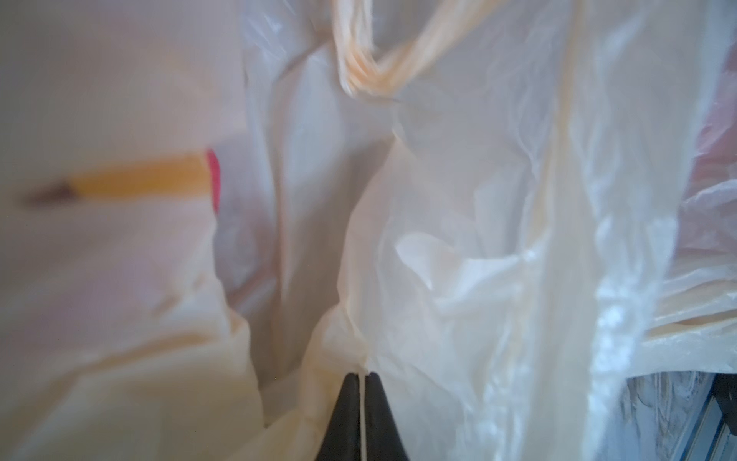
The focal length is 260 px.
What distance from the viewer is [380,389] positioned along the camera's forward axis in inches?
3.04

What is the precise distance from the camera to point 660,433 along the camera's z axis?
0.208 m

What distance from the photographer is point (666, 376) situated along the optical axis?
216 mm

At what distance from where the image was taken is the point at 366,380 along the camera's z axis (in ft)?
0.269

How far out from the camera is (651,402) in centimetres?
20.7
